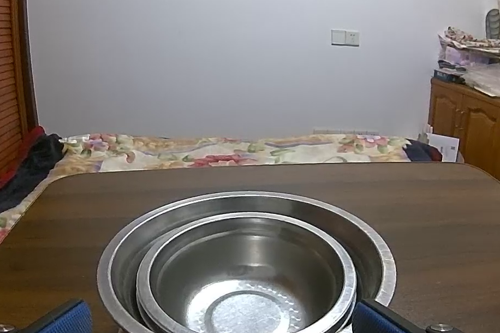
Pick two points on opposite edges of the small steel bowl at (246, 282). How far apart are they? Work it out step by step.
Real span ~ 13.4 cm
Edges: (136, 281), (356, 281)
Apparent span = 356 - 136 = 220 px
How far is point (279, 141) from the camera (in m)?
1.620
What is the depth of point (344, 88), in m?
2.266
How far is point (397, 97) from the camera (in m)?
2.287
